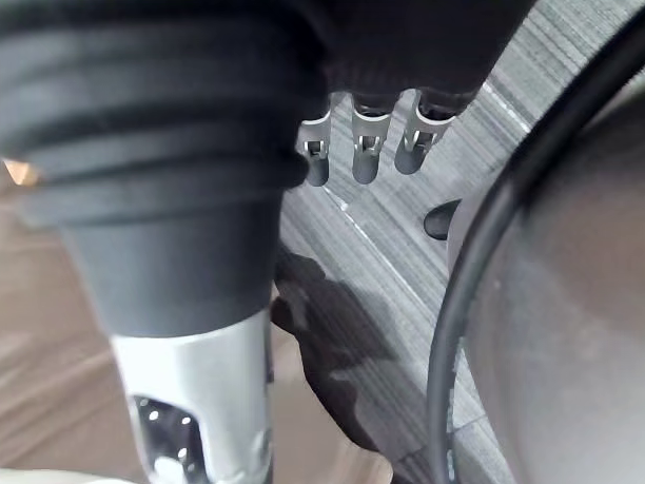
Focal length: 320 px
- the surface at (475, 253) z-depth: 77 millimeters.
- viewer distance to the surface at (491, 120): 577 millimeters.
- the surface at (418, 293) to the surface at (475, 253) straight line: 584 millimeters.
